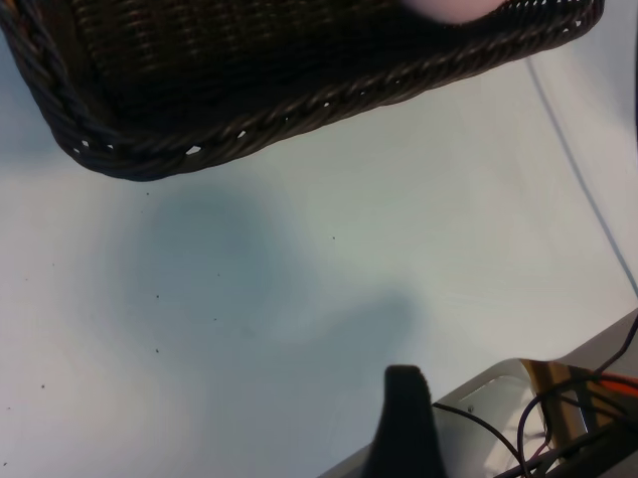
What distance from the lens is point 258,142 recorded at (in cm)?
23.3

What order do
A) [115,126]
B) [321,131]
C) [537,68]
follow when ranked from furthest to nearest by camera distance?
[537,68] > [321,131] > [115,126]

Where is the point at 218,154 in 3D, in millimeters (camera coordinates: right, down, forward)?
(-44, -37, 228)

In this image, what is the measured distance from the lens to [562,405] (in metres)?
0.41

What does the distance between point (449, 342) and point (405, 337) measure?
0.04m

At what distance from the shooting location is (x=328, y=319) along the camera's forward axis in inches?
13.29

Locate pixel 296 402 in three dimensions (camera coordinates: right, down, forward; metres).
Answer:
(-0.014, 0.102, 0.330)

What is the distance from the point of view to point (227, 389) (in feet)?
1.03

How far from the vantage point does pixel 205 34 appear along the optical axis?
0.29 meters

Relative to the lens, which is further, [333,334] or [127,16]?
[333,334]

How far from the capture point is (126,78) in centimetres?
28.1

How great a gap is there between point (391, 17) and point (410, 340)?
0.707 feet

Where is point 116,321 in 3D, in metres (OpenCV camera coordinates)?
(-0.110, 0.045, 0.289)

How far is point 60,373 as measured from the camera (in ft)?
0.92

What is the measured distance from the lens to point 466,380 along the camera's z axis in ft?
1.25

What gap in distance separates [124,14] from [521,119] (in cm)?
28.6

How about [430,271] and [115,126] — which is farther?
[430,271]

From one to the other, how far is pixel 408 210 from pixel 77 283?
0.686ft

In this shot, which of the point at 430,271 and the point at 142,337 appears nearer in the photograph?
the point at 142,337

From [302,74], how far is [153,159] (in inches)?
5.20

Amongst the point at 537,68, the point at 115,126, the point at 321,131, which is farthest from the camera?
the point at 537,68

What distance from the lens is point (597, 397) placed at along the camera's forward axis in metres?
0.41

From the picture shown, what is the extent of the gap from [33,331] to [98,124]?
128mm
